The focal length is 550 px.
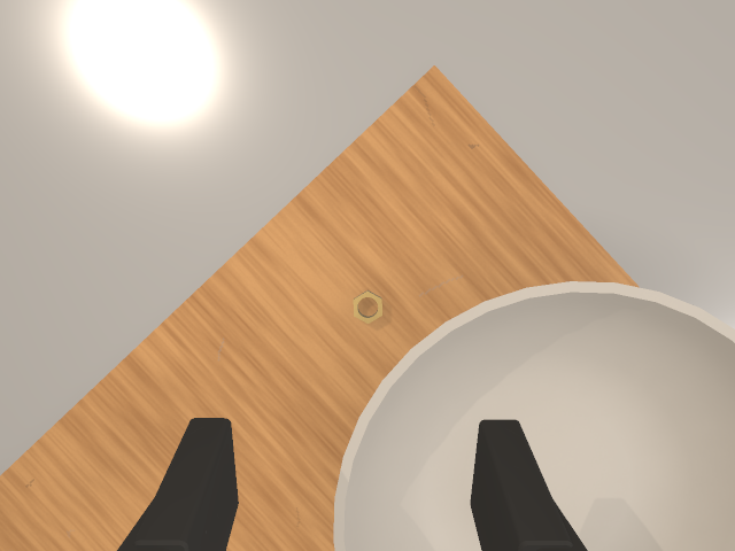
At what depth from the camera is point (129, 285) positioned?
0.622ft

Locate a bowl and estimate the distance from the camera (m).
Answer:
(583, 411), 0.183 m

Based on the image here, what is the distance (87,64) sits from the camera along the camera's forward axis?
0.187 metres

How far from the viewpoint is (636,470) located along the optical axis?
0.184 metres

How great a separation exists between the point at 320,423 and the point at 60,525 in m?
0.100

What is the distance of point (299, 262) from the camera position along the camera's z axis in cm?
18.8

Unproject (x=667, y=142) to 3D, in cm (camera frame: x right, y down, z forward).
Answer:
(10.1, -4.5, 18.3)

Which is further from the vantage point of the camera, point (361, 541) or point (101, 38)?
point (101, 38)

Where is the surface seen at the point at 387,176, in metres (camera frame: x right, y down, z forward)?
(0.007, -0.034, 0.186)

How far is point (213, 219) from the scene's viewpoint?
0.617 ft

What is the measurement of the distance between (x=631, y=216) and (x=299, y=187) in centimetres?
11.3

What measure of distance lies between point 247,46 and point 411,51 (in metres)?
0.056

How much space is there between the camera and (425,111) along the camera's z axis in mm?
184

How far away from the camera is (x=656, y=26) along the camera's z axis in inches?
7.17

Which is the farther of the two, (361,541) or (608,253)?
(608,253)

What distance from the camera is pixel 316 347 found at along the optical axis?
18.9 centimetres

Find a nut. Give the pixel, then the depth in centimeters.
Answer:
(372, 317), 18.2 centimeters
